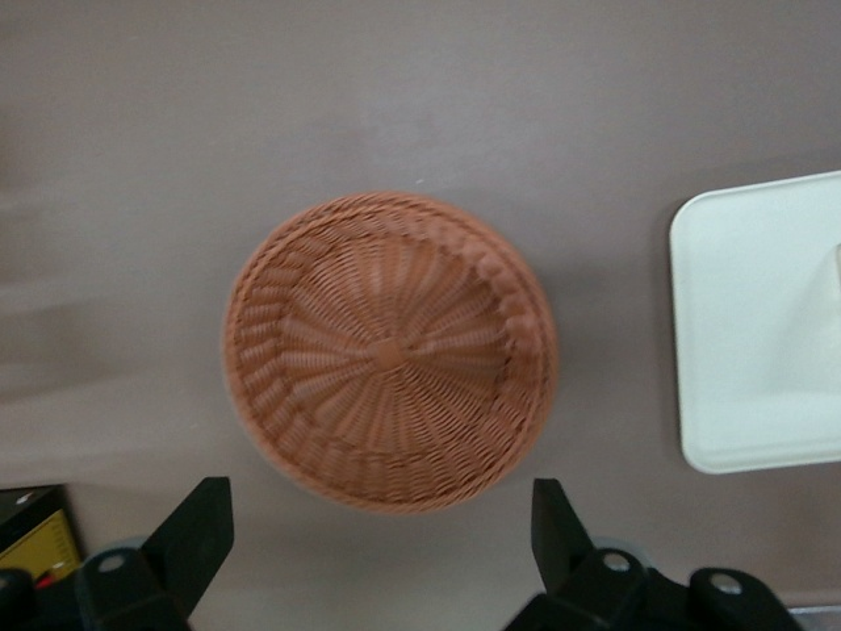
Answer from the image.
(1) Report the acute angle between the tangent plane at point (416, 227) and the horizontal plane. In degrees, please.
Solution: 63
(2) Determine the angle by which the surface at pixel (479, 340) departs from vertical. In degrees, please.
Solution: 86
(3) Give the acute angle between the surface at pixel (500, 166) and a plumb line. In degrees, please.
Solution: 90
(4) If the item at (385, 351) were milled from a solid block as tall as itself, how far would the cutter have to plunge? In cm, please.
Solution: 5
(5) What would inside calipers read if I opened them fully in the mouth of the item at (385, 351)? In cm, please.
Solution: 27
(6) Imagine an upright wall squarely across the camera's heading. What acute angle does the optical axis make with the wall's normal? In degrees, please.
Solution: 76
